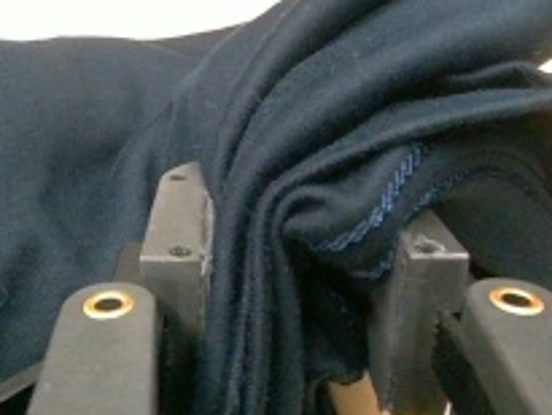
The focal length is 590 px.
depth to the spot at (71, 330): 6.6 centimetres.
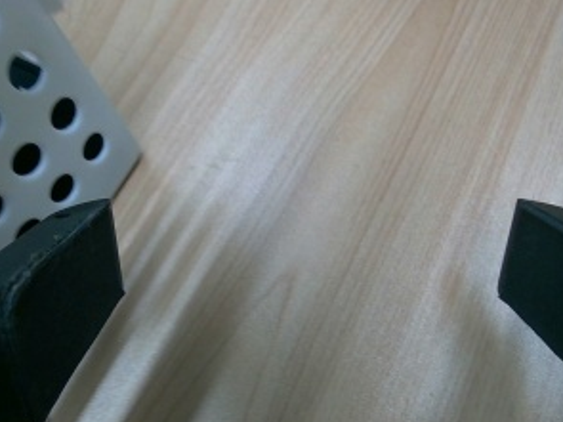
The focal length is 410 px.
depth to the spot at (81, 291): 7.3 centimetres.
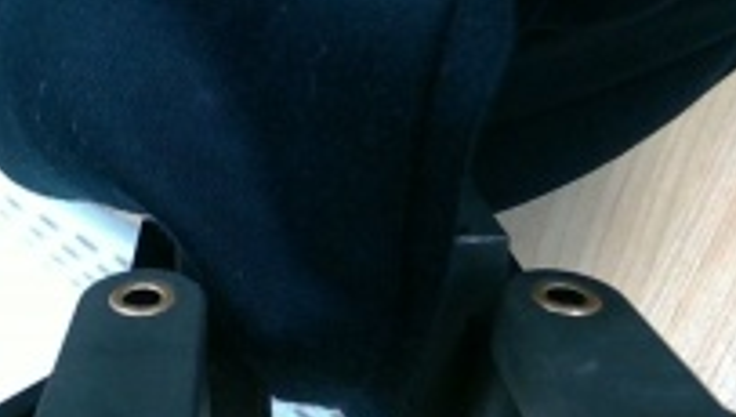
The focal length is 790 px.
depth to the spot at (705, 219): 26.2 centimetres.
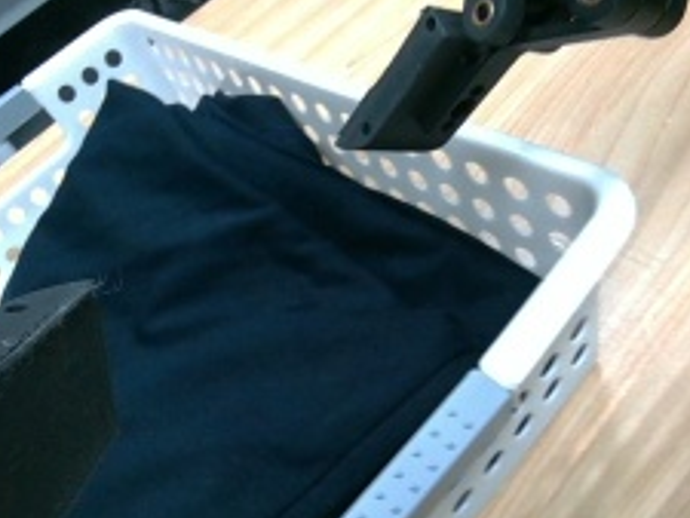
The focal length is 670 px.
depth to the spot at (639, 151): 28.5 centimetres.
